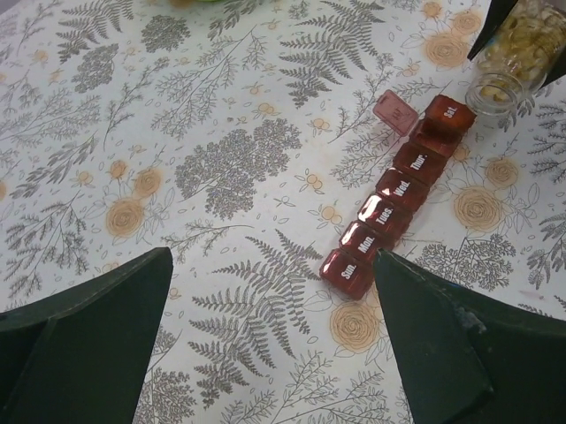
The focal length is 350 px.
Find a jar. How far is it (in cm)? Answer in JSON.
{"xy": [511, 68], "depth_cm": 24.9}
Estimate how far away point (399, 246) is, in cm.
29.7
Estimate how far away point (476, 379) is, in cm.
7.5
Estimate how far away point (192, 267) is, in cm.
31.5
